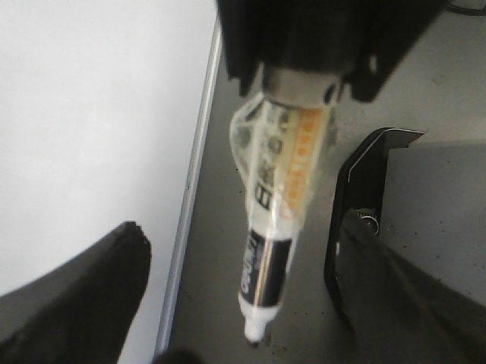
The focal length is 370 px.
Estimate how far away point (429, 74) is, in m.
1.093
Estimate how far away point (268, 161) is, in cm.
8.4
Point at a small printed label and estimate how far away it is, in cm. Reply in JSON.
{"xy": [266, 258], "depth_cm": 10.3}
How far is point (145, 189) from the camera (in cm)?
38.4
